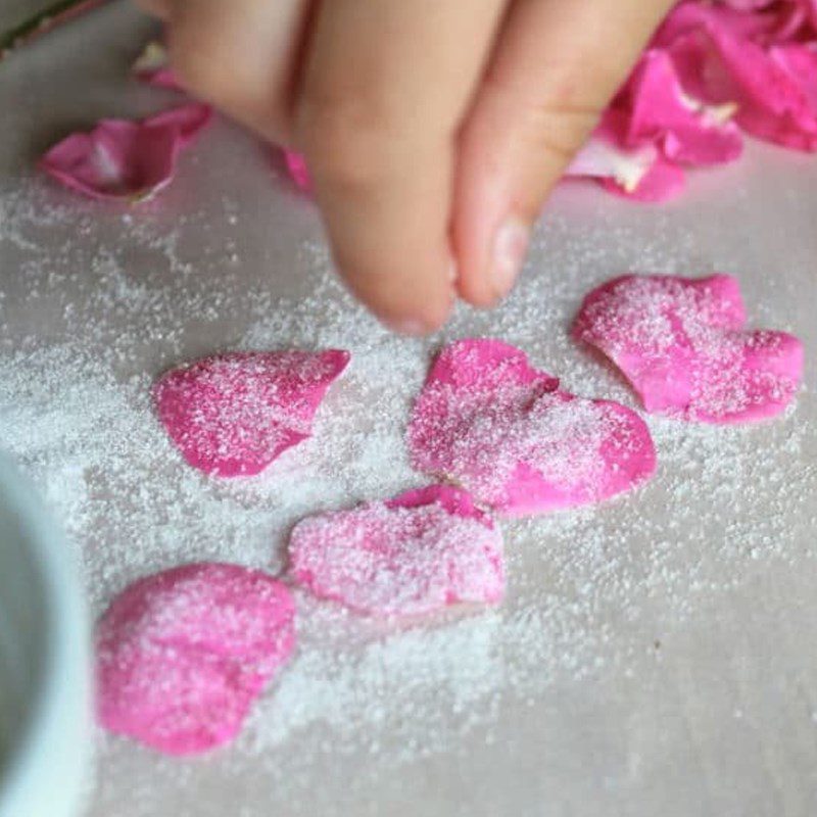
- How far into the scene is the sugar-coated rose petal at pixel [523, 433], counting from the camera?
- ~225mm
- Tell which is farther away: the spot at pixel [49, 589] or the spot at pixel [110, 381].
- The spot at pixel [110, 381]
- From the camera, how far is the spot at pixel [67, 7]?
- ~278mm
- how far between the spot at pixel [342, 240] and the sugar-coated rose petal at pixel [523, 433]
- ~43mm
